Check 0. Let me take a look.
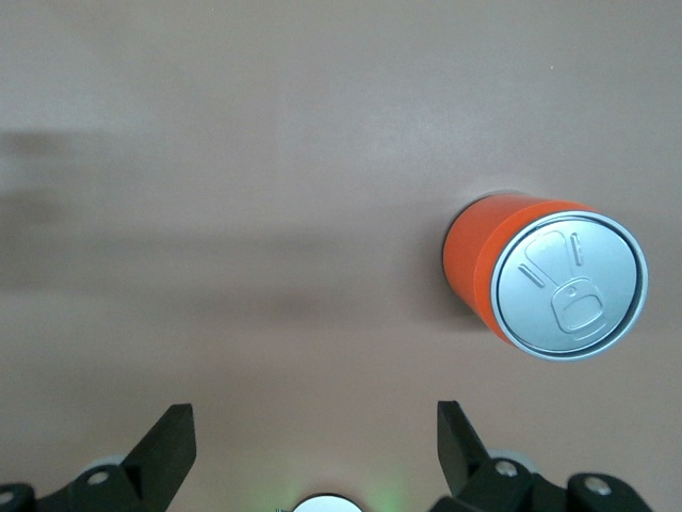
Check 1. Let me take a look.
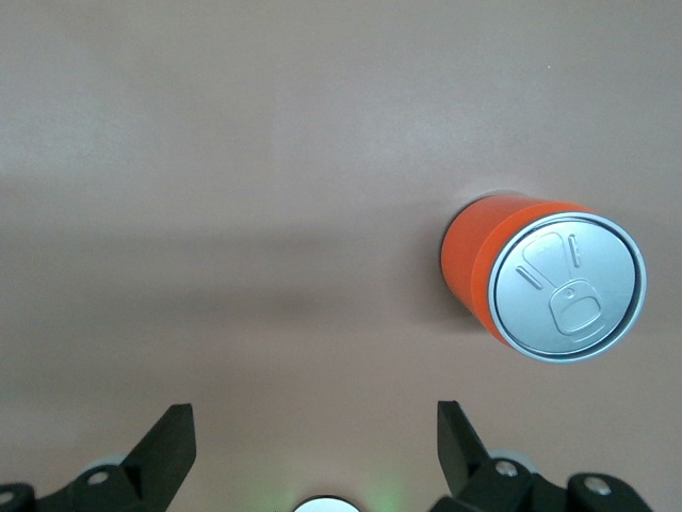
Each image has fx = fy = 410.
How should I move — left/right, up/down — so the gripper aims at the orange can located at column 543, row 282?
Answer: right 22.4 cm, up 0.3 cm
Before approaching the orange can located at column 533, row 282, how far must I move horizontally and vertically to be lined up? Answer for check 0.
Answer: right 21.4 cm, up 0.2 cm
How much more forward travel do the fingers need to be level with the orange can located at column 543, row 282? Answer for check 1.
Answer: ~26.8 cm
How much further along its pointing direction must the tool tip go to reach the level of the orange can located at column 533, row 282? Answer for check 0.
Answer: ~27.2 cm
